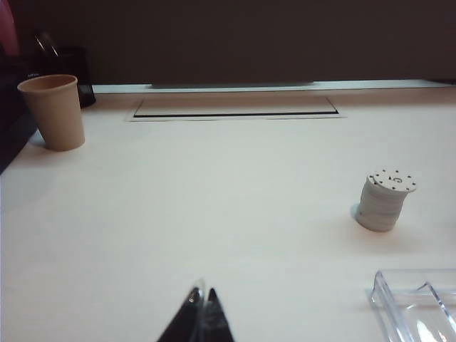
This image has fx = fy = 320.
Q1. Estimate the distance between the fingertips and the paper cup at (52,111). Report lengths in inches.
A1. Straight-line range from the fingertips to the paper cup at (52,111): 17.2 inches.

Q2. how much do we shift the wrist sideways to center the fingers on the box at (417,307)
Report lengths in inches.
A2. The left-right offset of the box at (417,307) with respect to the end effector is 5.9 inches right.

Q3. Tell me whether the box at (417,307) is above or below the gripper axis in the wrist view, and how far. Report lengths in inches.
A3. In the end effector frame, the vertical misalignment between the approach axis and the box at (417,307) is 5.2 inches down.

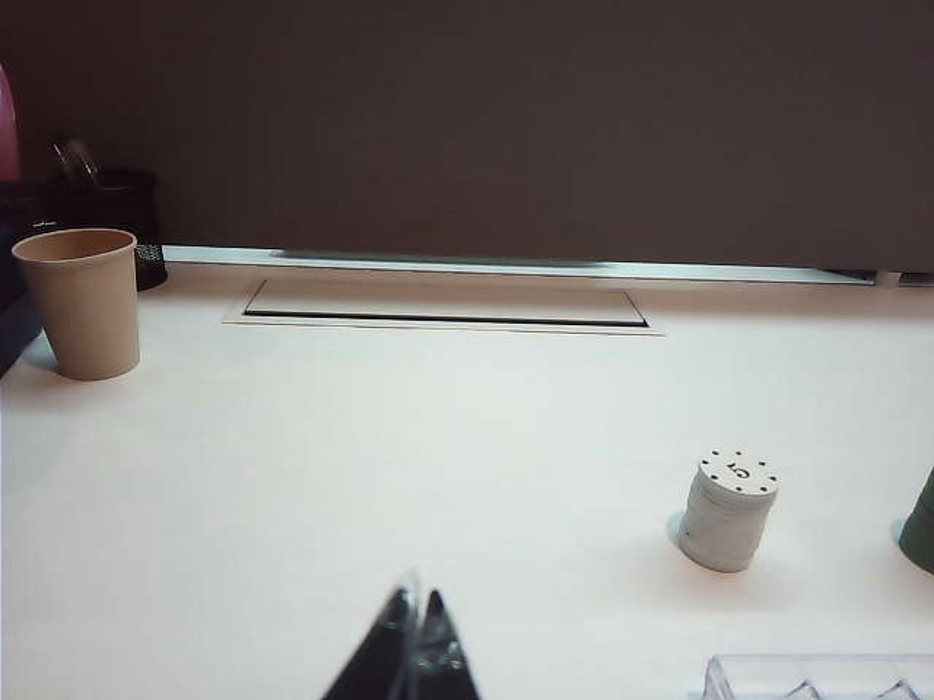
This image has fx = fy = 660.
Q4. Estimate the distance between the fingertips and the paper cup at (83,302). Report lengths in inches.
A4. Straight-line range from the fingertips to the paper cup at (83,302): 17.5 inches.

